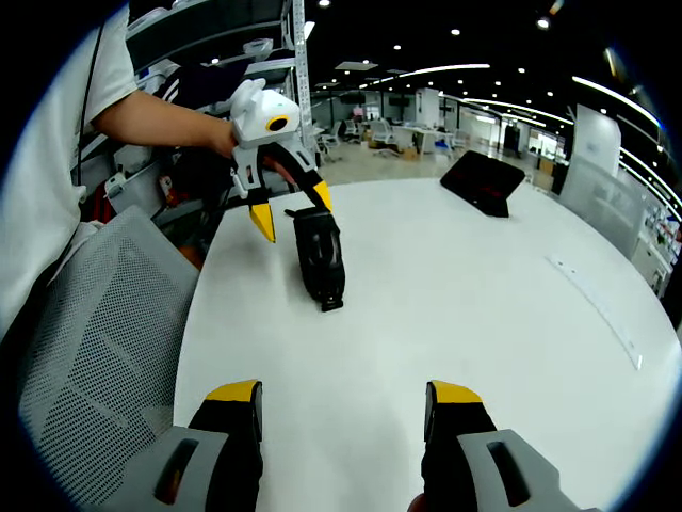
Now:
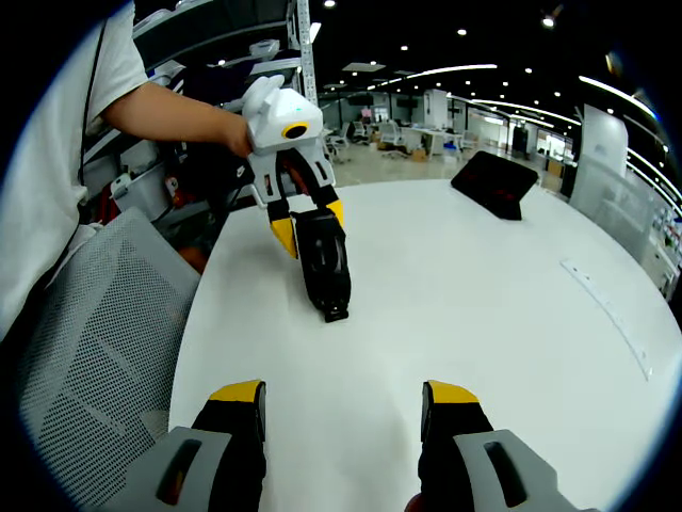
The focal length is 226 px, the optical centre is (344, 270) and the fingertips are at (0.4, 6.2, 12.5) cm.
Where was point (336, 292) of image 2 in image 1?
[332, 283]
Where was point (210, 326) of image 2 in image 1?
[210, 322]
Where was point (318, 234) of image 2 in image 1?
[315, 229]
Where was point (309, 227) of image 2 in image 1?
[307, 224]
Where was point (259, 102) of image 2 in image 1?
[245, 101]
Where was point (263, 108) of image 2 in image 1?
[249, 105]
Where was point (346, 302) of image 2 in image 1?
[341, 292]
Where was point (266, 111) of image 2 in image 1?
[253, 108]
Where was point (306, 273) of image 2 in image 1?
[303, 266]
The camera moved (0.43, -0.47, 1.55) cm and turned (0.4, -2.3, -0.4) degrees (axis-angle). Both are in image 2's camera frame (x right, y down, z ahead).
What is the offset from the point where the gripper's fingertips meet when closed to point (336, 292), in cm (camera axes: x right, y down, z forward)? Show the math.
Same point in image 1: (332, 283)
Lens distortion: small
Corrected for the turn = (332, 283) rotated by (-0.4, 2.3, 0.4) degrees = (341, 285)
Parallax in y = 285 - 292 = -7 px, too small to triangulate
Depth ≈ 21.7 cm
Right of the camera = (x - centre x) · depth / focal length = (336 - 344) · 21.7 / 226 = -0.8 cm
Down from the camera = (y - centre y) · depth / focal length = (292 - 270) · 21.7 / 226 = 2.1 cm
From the fingertips = (right, down, depth) - fingertips = (-0.8, 2.1, 21.7) - (0.4, 6.2, 12.5) = (-1.2, -4.1, 9.2) cm
Is that point where the fingertips would close? no
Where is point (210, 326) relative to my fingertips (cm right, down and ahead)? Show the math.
Same point in image 1: (210, 322)
Lens distortion: too large to triangulate
Depth ≈ 21.8 cm
Right of the camera ≈ -15.2 cm
Down from the camera ≈ 6.4 cm
From the fingertips = (right, down, depth) - fingertips = (-15.2, 6.4, 21.8) - (0.4, 6.2, 12.5) = (-15.6, 0.2, 9.3) cm
Is that point where the fingertips would close? no
